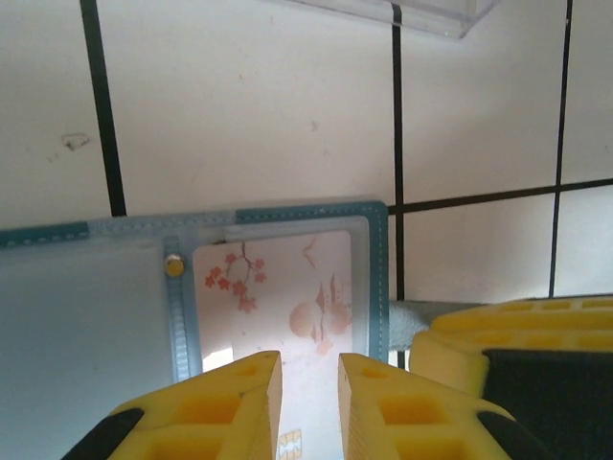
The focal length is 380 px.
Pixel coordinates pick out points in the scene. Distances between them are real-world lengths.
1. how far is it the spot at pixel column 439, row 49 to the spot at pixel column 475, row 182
Close to 0.058 metres.
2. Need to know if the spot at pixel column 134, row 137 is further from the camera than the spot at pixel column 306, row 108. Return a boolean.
false
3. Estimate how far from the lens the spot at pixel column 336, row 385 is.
It's roughly 0.145 metres from the lens.
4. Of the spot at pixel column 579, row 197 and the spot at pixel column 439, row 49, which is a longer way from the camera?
The spot at pixel column 579, row 197 is deeper.
